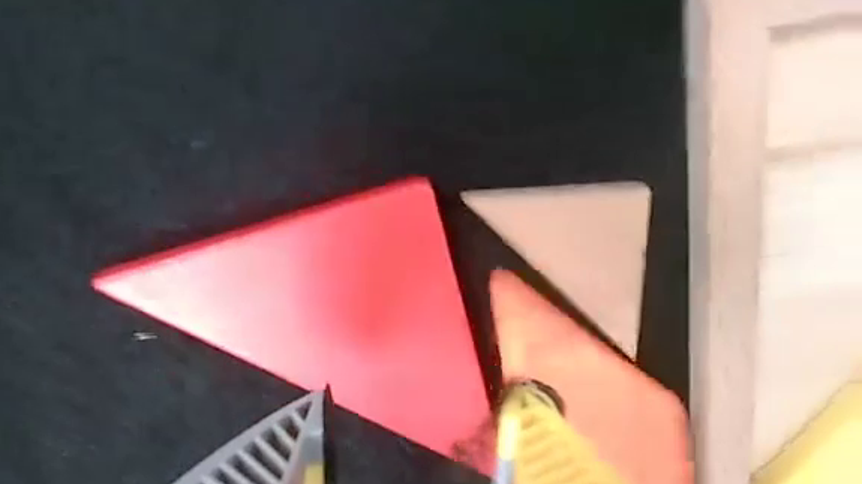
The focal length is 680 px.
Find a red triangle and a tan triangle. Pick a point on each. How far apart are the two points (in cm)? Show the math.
Red triangle: at (323, 294), depth ≈ 13.0 cm
Tan triangle: at (579, 234), depth ≈ 13.4 cm
Gap across the image ≈ 5.2 cm
Depth gap = 13.4 − 13.0 = 0.4 cm
Total distance = √(gap across the image² + depth gap²) = √(5.2² + 0.4²) = 5.2 cm
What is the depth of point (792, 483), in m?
0.154
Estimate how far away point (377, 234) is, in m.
0.125
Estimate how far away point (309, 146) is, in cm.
13.1
